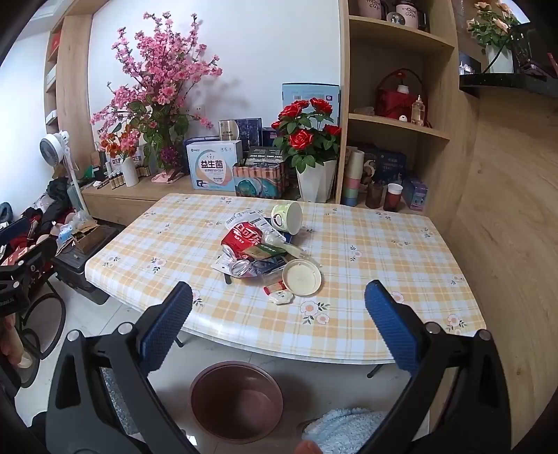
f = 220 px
Input: How far are the surface at (336, 79) and the surface at (205, 380) from each other (millimeters)? No need to be exact. Return JSON.
Output: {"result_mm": 1333}
Input: depth from camera for the surface at (421, 262)
Give it in millimeters. No need to be exact. Return JSON.
Output: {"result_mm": 531}
Input: The surface at (205, 380) is how far from the camera (millimeters)? No need to be exact. Return JSON.
Output: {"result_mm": 481}
Input: how far away is the surface at (453, 184) from the camera in this shot
Give it in millimeters. No need to be exact. Return JSON.
Output: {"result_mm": 634}
Input: Could you figure out which of the surface at (336, 79) and the surface at (442, 134) is farther away? Return JSON.
Output: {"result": "surface at (336, 79)"}
Input: i need the depth for the surface at (110, 282)
Give it in millimeters. No need to be exact. Return JSON.
Output: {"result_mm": 468}
Input: What's the camera depth reading for the surface at (311, 211) (millimeters)? No need to be exact. Return JSON.
Output: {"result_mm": 781}
